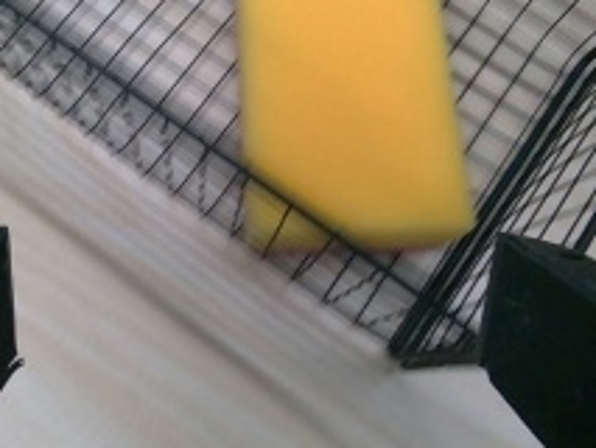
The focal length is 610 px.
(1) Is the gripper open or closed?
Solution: Open
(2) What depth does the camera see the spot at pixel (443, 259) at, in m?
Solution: 0.230
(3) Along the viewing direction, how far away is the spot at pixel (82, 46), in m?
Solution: 0.226
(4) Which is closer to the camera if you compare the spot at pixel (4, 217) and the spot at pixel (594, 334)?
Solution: spot at pixel (594, 334)
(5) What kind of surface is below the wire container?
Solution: A pale, light-coloured surface
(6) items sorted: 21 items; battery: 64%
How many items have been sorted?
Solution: 21 items
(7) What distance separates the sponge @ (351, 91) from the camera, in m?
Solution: 0.203
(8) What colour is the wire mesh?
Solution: Black
